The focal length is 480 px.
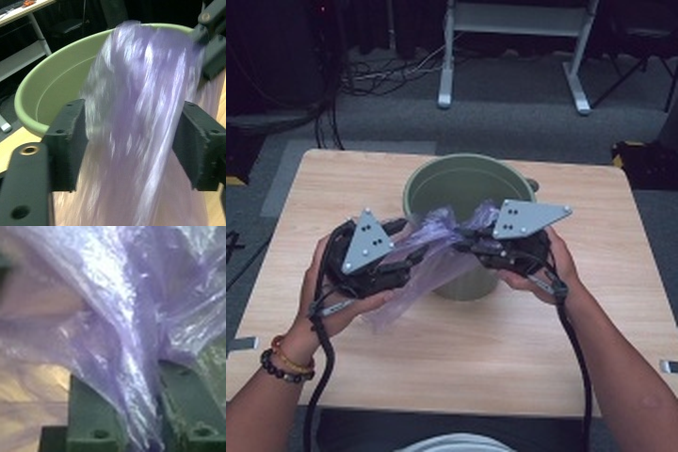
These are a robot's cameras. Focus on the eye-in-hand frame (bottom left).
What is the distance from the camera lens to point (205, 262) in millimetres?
115

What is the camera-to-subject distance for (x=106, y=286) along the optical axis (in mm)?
100

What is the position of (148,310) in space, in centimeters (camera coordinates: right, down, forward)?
(0.8, -0.6, 10.8)

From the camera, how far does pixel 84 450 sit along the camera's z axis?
77mm

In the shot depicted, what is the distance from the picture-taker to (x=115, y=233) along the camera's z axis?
4.23 inches

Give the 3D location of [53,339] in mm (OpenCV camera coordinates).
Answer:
(-14, 0, 115)

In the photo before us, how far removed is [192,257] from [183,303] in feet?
0.036

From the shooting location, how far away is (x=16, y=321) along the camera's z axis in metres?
0.127

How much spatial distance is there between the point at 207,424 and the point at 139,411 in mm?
17

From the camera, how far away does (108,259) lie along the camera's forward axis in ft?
0.339

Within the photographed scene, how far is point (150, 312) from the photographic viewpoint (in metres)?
0.109

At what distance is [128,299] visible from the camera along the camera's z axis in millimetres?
101

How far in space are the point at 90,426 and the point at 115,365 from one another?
0.066 feet

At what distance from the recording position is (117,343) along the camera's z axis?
99mm

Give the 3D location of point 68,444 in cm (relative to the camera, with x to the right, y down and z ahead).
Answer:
(-0.7, 1.7, 7.8)
